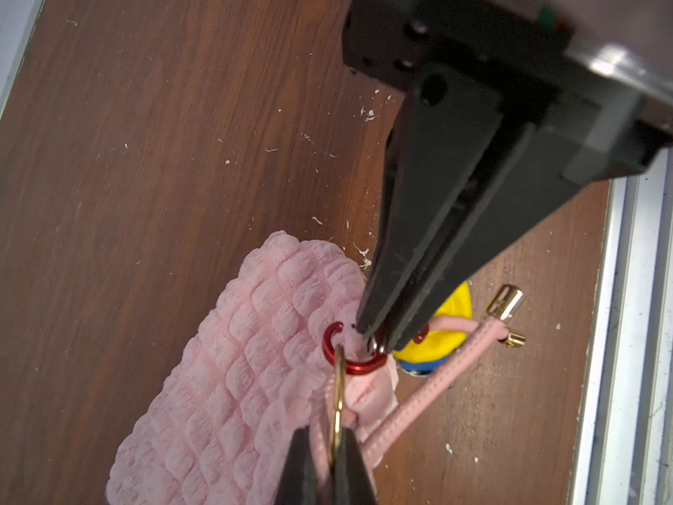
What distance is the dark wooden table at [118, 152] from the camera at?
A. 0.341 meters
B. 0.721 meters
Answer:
A
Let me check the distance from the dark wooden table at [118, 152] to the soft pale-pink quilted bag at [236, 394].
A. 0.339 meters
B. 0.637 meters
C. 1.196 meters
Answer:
A
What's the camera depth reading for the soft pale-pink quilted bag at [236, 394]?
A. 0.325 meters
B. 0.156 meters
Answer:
B
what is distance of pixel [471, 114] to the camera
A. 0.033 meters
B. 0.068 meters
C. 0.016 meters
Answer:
B
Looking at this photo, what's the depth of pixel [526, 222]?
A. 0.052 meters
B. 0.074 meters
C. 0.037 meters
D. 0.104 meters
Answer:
B
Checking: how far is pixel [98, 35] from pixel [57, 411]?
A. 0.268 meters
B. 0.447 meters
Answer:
B
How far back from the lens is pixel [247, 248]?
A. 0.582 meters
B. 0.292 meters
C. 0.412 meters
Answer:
B
